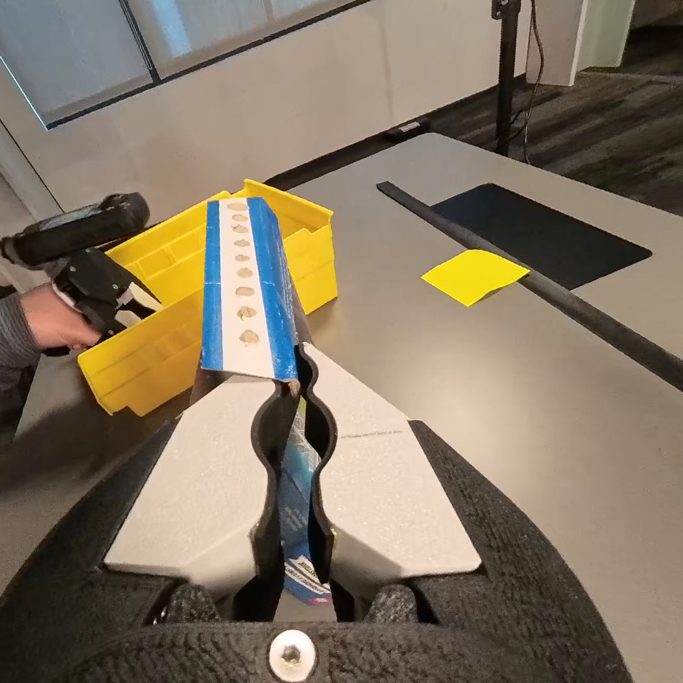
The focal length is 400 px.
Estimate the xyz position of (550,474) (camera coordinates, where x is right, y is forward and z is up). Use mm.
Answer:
(140, 279, -92)

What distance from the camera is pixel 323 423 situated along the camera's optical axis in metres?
0.099

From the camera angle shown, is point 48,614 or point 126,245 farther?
point 126,245

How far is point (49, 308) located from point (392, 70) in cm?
311.6

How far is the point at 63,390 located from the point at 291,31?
2831mm

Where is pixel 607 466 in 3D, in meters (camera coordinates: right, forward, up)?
(0.173, 0.276, -0.085)

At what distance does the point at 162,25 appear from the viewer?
7.616 feet

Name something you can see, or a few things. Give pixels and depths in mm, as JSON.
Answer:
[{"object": "blue-and-white cardboard box", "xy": [243, 287], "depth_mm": 137}, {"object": "grey table", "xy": [539, 420], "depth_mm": 311}]

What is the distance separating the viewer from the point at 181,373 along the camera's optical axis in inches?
15.54

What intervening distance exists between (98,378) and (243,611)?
239 mm

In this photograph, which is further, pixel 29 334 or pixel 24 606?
pixel 29 334

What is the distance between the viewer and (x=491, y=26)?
299.6cm

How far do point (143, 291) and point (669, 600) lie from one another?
474mm

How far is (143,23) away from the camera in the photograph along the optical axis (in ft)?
7.490

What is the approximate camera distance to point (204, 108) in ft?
8.341

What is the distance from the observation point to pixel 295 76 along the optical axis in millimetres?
2670

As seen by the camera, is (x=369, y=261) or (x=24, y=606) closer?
(x=24, y=606)

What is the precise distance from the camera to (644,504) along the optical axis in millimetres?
254
